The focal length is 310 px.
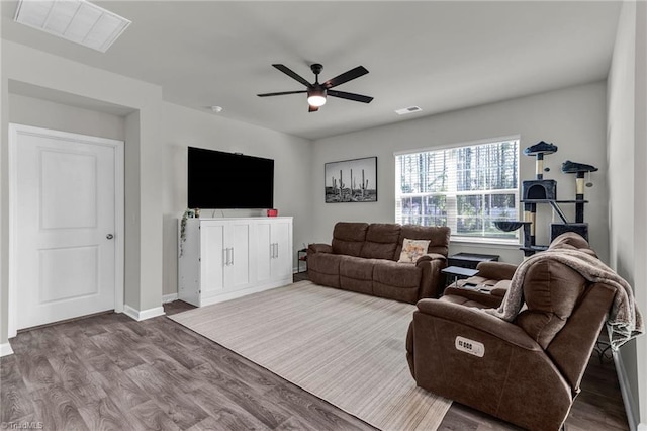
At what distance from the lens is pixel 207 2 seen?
7.24 ft

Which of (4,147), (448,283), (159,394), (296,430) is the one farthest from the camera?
(448,283)

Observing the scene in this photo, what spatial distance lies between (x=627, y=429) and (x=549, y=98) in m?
3.64

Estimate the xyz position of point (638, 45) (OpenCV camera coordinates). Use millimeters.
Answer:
(1692, -915, 1659)

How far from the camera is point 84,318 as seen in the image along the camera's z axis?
3535 mm

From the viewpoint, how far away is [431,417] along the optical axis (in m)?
1.83

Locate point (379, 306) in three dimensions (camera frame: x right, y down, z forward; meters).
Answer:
(0.72, 1.16, 3.97)

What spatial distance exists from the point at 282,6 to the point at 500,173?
363cm

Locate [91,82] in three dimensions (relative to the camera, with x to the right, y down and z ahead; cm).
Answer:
(-239, -137, 318)

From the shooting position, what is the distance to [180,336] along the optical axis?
3.06 m

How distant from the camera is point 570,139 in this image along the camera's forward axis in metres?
3.78

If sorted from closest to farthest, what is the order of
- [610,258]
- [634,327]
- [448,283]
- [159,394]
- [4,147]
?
[634,327] < [159,394] < [4,147] < [610,258] < [448,283]

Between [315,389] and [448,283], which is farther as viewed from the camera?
[448,283]

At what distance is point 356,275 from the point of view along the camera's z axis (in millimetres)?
4559

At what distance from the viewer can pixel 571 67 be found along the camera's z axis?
3.23 metres

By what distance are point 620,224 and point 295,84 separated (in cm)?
325

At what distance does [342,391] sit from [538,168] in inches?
132

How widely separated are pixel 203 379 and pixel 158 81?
126 inches

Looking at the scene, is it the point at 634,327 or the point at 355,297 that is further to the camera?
the point at 355,297

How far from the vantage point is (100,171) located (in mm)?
3664

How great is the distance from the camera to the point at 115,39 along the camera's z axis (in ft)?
8.71

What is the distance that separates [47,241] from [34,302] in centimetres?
64

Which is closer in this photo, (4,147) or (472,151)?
(4,147)
